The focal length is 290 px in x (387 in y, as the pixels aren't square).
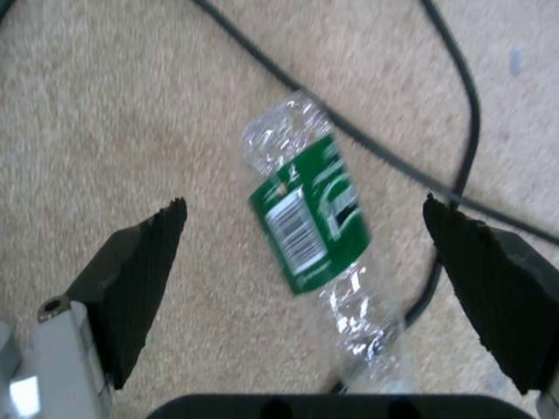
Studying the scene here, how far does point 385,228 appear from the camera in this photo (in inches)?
8.49

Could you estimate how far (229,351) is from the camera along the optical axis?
184mm

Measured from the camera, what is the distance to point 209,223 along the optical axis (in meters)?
0.190

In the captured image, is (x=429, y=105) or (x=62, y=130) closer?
(x=62, y=130)

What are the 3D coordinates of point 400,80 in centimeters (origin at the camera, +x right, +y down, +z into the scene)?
(9.7, -7.9, 22.8)

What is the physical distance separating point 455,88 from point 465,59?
0.081ft

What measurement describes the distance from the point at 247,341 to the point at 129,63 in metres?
0.161

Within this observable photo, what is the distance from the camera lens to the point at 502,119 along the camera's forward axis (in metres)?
0.244

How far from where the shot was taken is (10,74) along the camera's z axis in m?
0.177

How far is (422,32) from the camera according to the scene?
0.237 metres

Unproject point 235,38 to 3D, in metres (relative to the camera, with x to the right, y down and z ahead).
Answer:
(-0.033, -0.094, 0.205)

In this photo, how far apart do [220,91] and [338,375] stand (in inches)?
6.72

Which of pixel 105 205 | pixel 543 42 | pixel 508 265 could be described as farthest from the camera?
pixel 543 42

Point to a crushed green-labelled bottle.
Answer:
(311, 233)

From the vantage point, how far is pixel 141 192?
18.4 centimetres

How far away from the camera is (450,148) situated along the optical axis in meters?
0.231

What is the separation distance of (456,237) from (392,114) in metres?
0.143

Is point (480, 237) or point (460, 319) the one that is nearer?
point (480, 237)
